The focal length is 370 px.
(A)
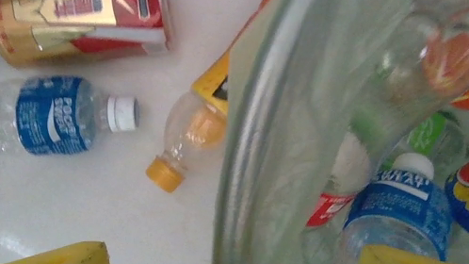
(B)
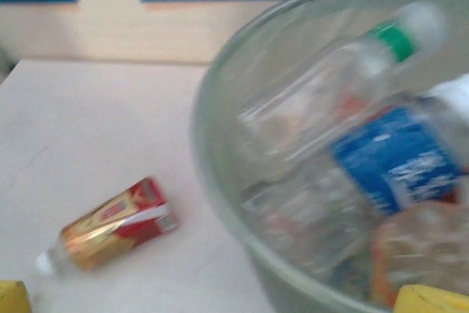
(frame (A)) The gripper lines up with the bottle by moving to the left.
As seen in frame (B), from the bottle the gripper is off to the left.
